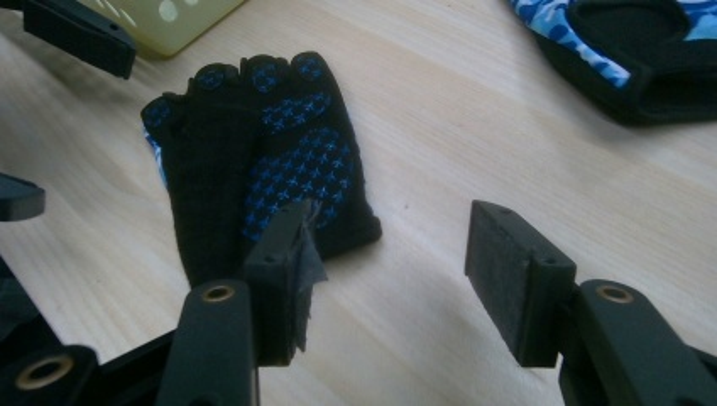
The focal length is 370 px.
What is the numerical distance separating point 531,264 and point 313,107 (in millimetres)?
118

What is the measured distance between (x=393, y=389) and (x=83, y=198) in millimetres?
155

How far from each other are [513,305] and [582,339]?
0.050 ft

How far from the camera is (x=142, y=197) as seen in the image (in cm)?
16.1

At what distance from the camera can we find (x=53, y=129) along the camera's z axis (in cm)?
18.5

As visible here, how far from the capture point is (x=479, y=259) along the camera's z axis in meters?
0.095

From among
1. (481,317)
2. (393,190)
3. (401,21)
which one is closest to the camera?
(481,317)

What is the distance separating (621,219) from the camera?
0.137m

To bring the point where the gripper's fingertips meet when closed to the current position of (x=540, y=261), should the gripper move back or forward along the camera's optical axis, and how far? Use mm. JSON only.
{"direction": "back", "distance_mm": 43}

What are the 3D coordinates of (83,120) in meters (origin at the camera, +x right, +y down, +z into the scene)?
(-0.140, -0.042, 0.186)

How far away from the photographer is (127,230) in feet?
0.505

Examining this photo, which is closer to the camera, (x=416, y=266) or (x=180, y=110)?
(x=416, y=266)

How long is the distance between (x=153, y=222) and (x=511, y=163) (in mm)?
152

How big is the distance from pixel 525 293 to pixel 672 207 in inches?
4.29

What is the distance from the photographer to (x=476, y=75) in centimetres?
17.5

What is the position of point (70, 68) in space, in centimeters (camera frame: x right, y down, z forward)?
(-16.1, -7.5, 20.5)

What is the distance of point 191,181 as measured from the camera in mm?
147

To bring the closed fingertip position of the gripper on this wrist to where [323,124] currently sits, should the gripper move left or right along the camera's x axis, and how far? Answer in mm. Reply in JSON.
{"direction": "left", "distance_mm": 23}

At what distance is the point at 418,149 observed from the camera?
0.159 meters

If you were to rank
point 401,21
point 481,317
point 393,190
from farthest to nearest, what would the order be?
point 401,21
point 393,190
point 481,317

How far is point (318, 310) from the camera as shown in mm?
132

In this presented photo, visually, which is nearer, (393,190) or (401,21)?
(393,190)

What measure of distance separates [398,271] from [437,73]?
0.328 feet

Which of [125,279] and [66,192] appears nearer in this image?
[125,279]

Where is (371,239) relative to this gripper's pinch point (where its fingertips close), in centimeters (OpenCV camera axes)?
(-0.4, 0.7, 2.4)

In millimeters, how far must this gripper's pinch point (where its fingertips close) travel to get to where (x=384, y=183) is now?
43

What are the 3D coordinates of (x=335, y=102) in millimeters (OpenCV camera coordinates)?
(-10, -44, 162)
